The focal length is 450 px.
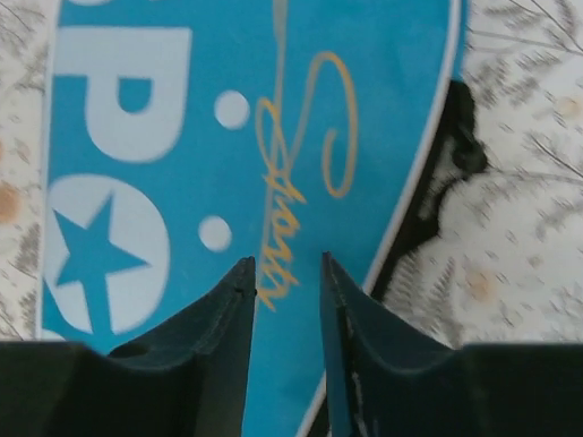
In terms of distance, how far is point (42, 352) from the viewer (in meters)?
0.03

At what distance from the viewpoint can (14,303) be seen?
0.32 metres

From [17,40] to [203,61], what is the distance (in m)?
0.16

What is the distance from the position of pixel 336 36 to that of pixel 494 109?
86 millimetres

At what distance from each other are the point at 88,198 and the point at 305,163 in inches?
5.16

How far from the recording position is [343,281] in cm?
11.7

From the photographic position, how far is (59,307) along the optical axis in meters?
0.27

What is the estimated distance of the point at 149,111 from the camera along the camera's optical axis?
24.7 centimetres

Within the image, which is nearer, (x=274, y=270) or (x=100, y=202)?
(x=274, y=270)

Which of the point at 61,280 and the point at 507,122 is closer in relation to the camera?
the point at 507,122

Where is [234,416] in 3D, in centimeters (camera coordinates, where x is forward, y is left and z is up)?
(9.6, 1.2, -4.2)

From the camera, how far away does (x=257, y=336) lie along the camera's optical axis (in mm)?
236

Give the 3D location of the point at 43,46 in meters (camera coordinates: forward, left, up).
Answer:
(0.297, 0.169, 0.117)

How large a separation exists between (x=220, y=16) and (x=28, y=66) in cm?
16.0

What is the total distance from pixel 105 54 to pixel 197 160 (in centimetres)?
8.5

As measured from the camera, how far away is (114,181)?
25.4cm

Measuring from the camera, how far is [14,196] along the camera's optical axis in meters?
0.31

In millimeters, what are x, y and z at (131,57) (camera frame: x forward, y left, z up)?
(248, 90, 91)

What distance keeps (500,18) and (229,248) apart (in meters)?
0.18

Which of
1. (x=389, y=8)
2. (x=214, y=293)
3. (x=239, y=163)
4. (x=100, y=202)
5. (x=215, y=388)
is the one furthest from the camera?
(x=100, y=202)

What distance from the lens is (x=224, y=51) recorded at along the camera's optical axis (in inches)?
9.17

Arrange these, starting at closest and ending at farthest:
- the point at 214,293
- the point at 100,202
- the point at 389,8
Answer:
the point at 214,293
the point at 389,8
the point at 100,202

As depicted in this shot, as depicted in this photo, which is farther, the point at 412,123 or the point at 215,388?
the point at 412,123
